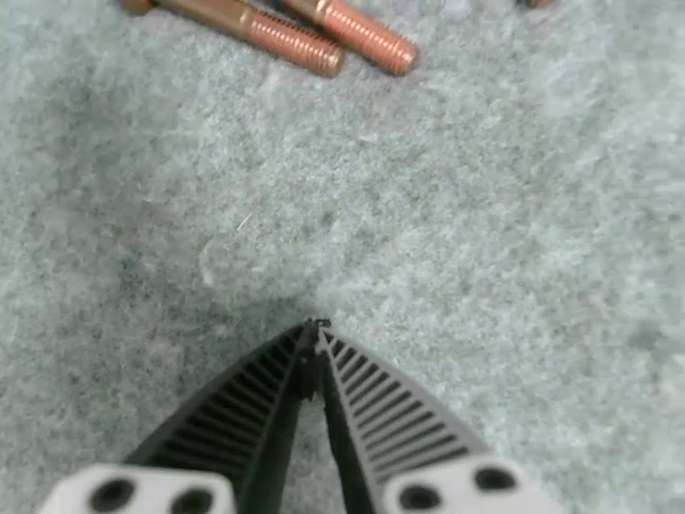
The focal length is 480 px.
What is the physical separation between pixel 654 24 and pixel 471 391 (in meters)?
0.11

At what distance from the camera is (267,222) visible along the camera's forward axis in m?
0.14

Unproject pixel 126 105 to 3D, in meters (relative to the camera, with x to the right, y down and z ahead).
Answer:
(-0.068, -0.047, 0.153)

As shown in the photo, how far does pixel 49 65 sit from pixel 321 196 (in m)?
0.10

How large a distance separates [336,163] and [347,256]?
0.090 feet

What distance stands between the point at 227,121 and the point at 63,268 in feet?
0.23

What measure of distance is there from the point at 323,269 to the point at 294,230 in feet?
0.05

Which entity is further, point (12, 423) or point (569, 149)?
point (12, 423)

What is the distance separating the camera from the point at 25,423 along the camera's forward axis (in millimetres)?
156

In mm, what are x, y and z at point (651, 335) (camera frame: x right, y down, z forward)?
(82, 21, 129)

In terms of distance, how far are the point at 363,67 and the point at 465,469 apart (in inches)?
4.38

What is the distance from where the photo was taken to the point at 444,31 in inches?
5.42

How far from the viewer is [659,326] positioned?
12.9 cm

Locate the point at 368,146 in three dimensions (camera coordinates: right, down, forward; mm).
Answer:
(7, -32, 140)

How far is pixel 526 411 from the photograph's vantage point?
133 millimetres

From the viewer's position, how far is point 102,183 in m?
0.15

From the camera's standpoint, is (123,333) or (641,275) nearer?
(641,275)

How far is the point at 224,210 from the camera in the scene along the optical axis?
0.15 m

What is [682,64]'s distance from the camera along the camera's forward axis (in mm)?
129

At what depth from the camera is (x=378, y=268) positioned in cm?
13.8
